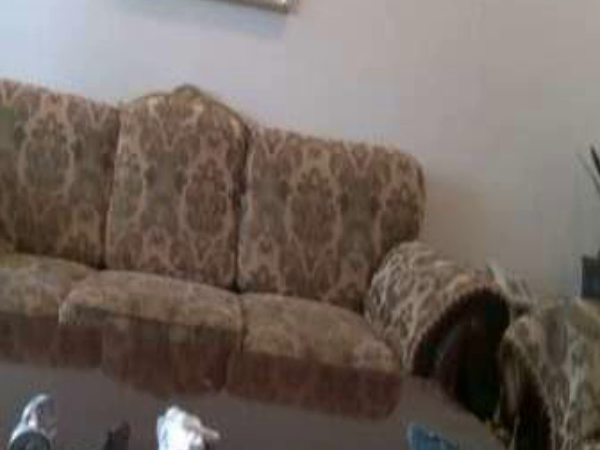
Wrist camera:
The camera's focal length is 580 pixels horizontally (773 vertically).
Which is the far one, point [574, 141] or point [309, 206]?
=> Point [574, 141].
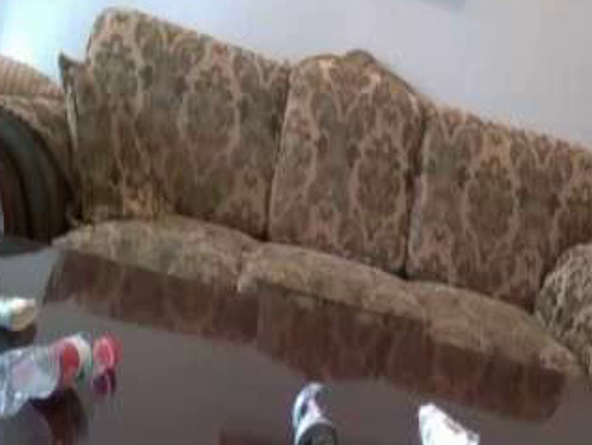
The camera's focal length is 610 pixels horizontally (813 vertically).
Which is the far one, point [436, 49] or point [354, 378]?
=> Point [436, 49].
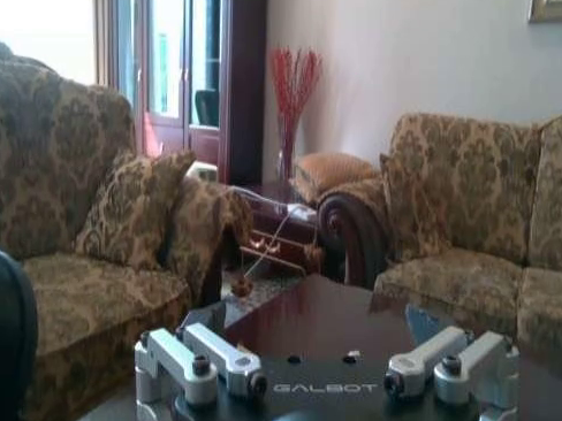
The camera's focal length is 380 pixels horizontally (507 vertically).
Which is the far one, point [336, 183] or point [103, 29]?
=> Point [103, 29].
